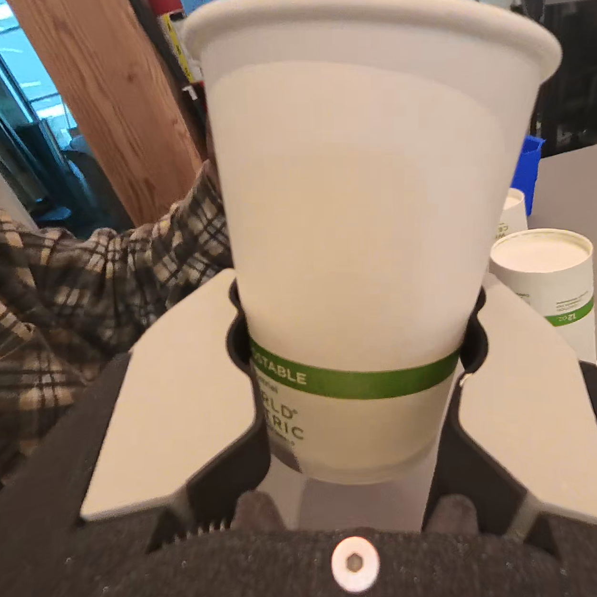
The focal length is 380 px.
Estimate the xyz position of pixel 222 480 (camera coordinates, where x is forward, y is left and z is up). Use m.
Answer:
(0.069, 0.012, -0.031)

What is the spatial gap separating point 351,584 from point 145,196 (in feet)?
2.70

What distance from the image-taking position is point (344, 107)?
6.5cm

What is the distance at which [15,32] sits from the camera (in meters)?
4.07

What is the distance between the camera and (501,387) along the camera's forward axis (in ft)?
0.24

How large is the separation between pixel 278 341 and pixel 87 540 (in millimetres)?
50

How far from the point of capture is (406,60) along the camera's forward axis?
6.0 centimetres

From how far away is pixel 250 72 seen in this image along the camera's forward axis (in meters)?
0.07

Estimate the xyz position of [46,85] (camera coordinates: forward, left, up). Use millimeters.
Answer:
(4329, 2462, 2151)

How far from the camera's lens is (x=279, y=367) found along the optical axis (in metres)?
0.10

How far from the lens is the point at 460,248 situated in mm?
78

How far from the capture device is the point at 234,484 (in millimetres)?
72

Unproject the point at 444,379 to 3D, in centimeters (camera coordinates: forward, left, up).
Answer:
(10.1, -4.1, -2.2)

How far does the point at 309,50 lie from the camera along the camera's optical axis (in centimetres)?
6.2
